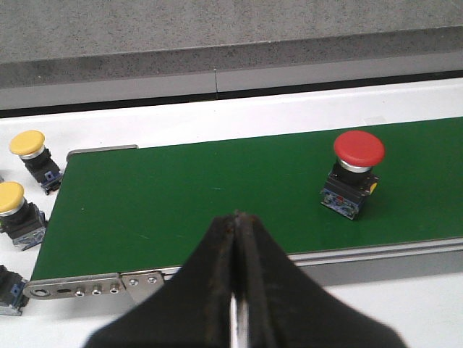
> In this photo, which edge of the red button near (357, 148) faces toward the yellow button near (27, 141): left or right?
Left.
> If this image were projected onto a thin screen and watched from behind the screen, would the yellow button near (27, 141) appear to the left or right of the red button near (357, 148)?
Right.
